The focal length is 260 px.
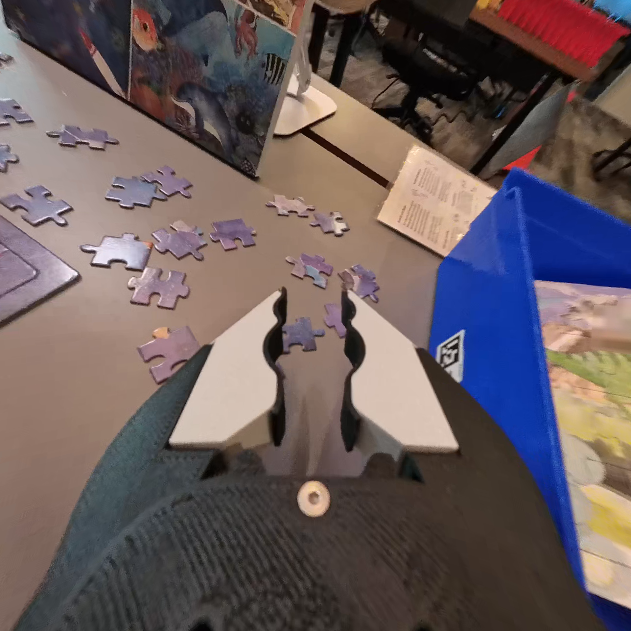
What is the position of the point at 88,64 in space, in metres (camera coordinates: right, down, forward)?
(-0.227, -0.252, 0.266)

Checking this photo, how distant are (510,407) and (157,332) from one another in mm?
197

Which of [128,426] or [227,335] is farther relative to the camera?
[227,335]

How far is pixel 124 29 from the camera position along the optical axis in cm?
24.2

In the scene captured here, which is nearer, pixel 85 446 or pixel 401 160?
pixel 85 446

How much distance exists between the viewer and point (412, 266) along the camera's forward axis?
0.898 feet

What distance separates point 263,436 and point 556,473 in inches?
3.70

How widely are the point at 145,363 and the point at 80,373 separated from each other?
0.032m

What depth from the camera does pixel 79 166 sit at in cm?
21.9

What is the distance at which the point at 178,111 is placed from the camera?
26.1 cm

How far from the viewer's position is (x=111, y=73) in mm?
262

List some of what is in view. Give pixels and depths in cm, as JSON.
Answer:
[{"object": "printed sheet", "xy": [433, 201], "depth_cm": 34.6}, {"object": "blue bin", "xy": [512, 307], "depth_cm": 14.0}]

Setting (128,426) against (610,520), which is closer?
(128,426)

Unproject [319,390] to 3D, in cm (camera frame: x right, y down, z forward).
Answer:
(0.3, 5.2, 18.3)

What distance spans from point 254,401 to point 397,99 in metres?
3.165

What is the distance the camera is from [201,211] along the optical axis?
0.762ft

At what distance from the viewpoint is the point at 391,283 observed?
25.4cm

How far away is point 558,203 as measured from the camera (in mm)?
210
